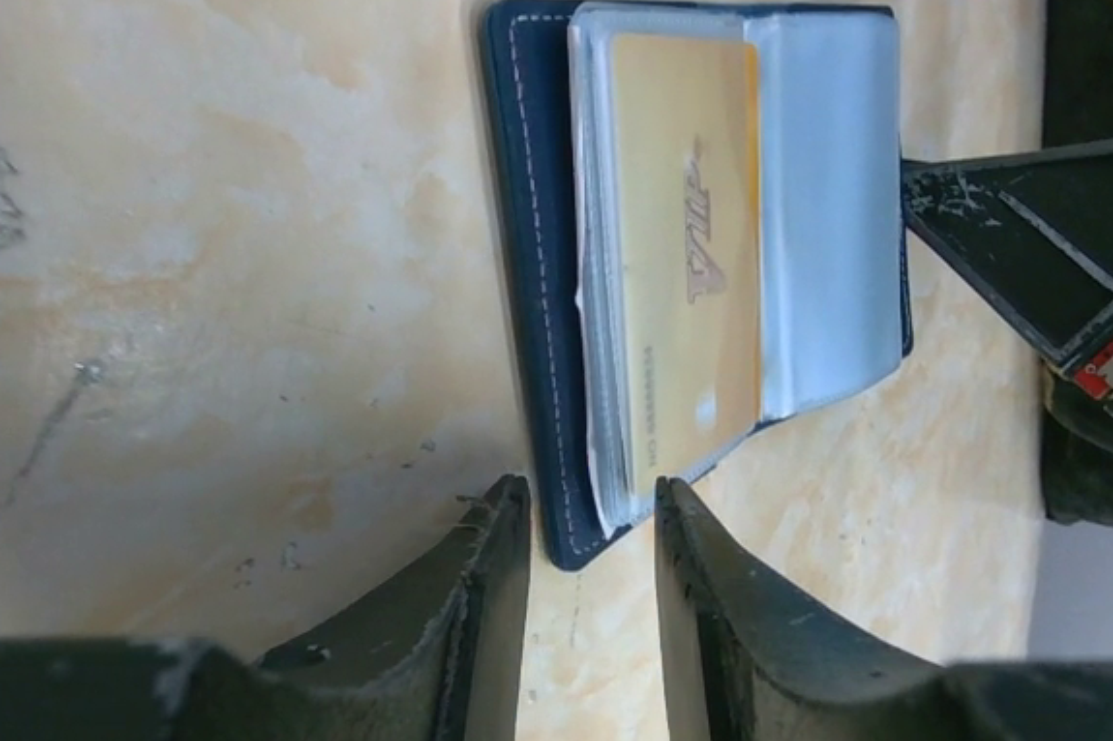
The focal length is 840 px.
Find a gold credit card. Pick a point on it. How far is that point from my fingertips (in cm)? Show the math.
Where the fingertips would meet: at (588, 497), depth ≈ 14.9 cm
Gold credit card: at (680, 78), depth ≈ 16.0 cm
Forward = object depth − fingertip depth = 16.0 − 14.9 = 1.1 cm
Right of the fingertips ≈ 1.8 cm
Down from the fingertips ≈ -7.9 cm
Total distance = √(forward² + right² + down²) = √(1.1² + 1.8² + (-7.9)²) = 8.2 cm
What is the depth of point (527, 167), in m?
0.141
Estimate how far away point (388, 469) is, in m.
0.131
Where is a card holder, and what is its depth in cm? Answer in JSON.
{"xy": [525, 22], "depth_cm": 13.7}
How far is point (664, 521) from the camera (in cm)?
12.7
